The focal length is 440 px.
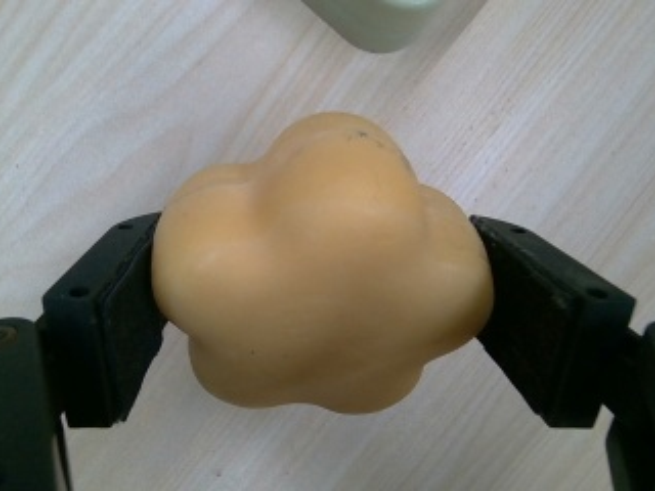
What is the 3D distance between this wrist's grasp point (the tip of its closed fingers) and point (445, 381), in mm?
97

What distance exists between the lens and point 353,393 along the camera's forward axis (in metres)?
0.088

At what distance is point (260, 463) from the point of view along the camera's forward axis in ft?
0.557

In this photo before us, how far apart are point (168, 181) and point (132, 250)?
0.087 metres

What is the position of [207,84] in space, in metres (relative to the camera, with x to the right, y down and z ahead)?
(-0.045, -0.060, 0.161)

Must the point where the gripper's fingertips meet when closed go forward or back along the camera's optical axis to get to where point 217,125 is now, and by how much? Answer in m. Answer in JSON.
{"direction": "forward", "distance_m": 0.050}

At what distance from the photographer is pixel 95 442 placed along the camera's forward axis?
0.517 ft

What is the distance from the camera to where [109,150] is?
6.14 inches

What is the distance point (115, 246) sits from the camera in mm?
80

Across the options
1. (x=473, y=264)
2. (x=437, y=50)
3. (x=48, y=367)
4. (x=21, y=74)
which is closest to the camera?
(x=48, y=367)

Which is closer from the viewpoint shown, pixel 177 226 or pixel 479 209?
pixel 177 226

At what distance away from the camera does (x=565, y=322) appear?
0.074 m

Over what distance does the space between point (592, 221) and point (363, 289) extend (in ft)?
0.519

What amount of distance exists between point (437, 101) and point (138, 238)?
0.443 feet

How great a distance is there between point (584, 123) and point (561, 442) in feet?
0.435

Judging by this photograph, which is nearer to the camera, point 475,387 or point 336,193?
point 336,193

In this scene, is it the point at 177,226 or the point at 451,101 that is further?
the point at 451,101

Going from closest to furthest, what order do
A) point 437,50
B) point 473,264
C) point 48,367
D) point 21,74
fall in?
point 48,367
point 473,264
point 21,74
point 437,50

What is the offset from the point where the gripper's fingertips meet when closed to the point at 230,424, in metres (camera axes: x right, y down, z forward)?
(-0.038, 0.062, 0.054)

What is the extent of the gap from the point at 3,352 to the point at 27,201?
114 mm

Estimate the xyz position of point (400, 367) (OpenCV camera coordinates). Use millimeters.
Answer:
(14, 23, 86)

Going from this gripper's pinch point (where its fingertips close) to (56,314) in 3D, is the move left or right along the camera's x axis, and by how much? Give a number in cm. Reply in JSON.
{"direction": "left", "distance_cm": 4.2}

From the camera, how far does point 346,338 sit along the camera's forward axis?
79 mm

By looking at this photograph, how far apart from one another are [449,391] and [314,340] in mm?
125

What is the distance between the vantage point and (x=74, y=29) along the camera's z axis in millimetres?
152

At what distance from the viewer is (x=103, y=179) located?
156 mm

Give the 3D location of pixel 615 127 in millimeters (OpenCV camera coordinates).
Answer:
(118, -49, 193)
